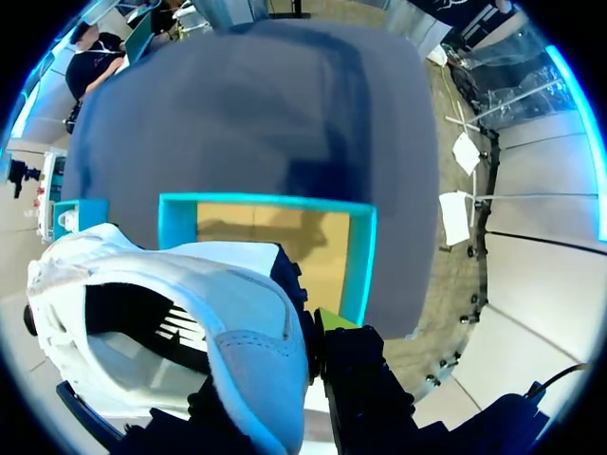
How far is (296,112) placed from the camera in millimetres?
412

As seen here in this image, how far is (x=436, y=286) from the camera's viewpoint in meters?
1.260

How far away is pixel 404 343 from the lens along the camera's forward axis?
1308 millimetres

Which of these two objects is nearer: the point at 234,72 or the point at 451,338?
the point at 234,72

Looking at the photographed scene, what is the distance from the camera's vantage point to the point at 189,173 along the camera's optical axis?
428mm

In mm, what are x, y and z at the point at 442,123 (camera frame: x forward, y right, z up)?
(1128, 1117, 860)

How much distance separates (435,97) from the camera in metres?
1.104

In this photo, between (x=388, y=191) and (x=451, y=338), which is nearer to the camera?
(x=388, y=191)

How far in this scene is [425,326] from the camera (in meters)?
1.294

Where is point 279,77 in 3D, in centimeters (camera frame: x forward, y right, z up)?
(40.2, -5.8, 39.9)

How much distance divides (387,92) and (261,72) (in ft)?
1.111

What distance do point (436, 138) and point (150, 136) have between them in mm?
819

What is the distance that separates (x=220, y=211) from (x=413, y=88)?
624 millimetres

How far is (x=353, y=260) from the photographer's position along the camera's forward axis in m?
0.390

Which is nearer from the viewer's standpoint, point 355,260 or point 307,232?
point 355,260

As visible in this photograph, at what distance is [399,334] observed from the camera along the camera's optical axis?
0.460 metres

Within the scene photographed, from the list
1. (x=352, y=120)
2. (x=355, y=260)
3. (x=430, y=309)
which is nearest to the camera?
(x=355, y=260)

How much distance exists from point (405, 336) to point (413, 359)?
141.2 centimetres

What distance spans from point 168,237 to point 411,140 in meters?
0.589

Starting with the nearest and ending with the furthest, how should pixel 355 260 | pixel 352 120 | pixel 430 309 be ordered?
pixel 355 260
pixel 352 120
pixel 430 309

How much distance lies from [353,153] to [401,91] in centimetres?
26.1

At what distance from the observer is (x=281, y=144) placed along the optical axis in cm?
42.0

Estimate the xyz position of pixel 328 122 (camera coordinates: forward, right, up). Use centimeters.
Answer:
(41.3, 6.2, 25.3)
